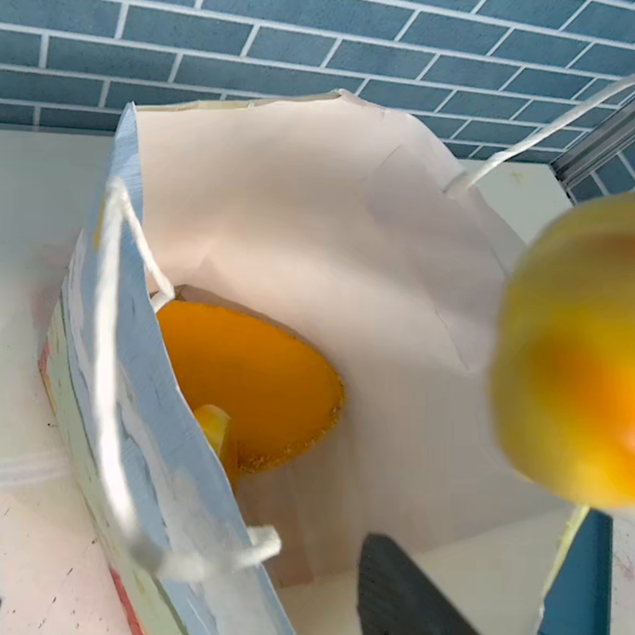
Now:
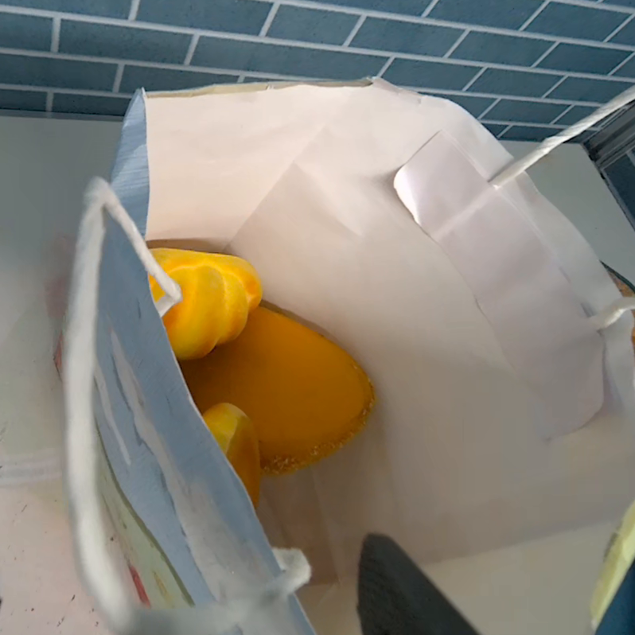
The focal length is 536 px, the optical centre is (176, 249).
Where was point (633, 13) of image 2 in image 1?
[591, 41]
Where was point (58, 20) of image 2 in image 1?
[46, 37]
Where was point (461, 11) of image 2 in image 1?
[431, 36]
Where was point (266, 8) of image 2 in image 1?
[246, 29]
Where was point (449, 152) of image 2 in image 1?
[411, 165]
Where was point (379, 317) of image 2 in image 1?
[349, 322]
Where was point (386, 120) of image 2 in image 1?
[354, 135]
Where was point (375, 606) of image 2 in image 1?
on the gripper
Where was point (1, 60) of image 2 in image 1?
out of view
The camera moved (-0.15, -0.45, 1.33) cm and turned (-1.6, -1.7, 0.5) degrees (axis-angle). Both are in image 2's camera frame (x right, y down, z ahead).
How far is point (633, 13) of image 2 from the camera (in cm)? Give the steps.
In image 1: (591, 41)
Lens distortion: small, but non-square pixels can throw off triangulation
Depth ≈ 56.1 cm
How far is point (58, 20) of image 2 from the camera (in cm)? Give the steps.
In image 1: (46, 37)
Lens distortion: small, but non-square pixels can throw off triangulation
Depth ≈ 43.7 cm
